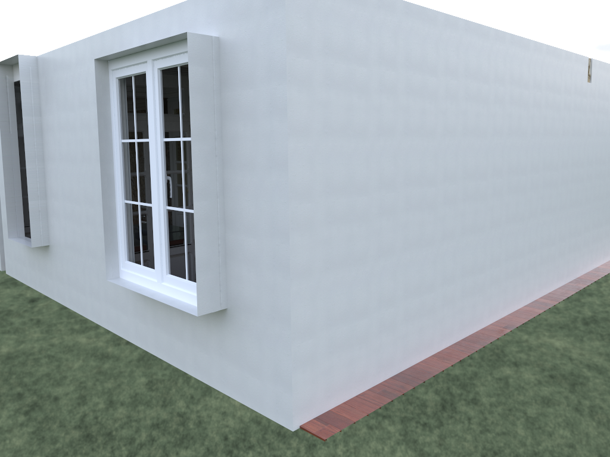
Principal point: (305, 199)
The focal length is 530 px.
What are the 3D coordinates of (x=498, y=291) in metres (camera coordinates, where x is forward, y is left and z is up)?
(5.60, -2.06, -0.98)

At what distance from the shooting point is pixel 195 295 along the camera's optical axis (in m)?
4.01

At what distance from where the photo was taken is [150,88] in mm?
4229

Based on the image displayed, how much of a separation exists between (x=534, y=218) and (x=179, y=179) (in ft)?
13.7

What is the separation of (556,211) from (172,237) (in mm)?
4729

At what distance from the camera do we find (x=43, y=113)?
6.37 m

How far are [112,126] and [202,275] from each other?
6.10 ft

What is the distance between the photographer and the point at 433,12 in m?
4.39

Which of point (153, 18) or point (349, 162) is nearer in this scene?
point (349, 162)

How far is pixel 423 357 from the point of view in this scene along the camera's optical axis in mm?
4627

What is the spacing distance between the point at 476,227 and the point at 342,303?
1998 millimetres

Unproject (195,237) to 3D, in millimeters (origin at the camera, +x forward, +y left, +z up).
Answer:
(3720, 771, -273)

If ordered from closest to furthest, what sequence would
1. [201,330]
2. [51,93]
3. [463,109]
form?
[201,330] < [463,109] < [51,93]

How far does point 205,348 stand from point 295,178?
1.74 meters

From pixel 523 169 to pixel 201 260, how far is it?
152 inches

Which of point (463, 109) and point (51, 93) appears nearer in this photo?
point (463, 109)

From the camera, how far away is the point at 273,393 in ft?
12.0

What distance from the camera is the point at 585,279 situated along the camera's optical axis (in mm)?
7178

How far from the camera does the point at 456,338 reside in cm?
502

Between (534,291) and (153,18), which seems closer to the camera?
(153,18)

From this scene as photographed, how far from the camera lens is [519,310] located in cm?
592

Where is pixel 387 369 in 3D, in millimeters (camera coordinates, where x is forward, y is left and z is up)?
(4256, -666, -1379)

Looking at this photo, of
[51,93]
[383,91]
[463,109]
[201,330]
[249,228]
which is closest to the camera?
[249,228]
